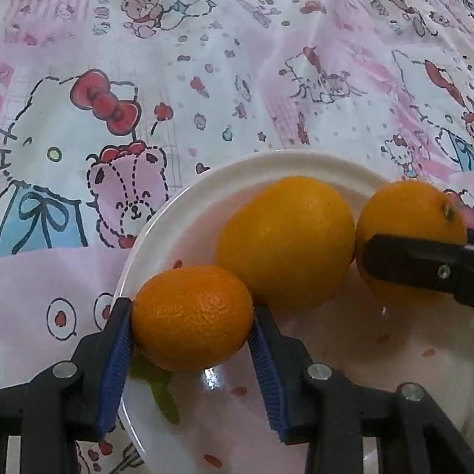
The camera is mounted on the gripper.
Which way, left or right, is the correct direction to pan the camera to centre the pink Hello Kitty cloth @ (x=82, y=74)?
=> left
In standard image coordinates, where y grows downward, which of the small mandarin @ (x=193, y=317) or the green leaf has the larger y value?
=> the green leaf
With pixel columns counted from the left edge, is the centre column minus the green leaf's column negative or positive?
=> positive
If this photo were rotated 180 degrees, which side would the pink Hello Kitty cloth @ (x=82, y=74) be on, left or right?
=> right
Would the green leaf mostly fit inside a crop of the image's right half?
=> no
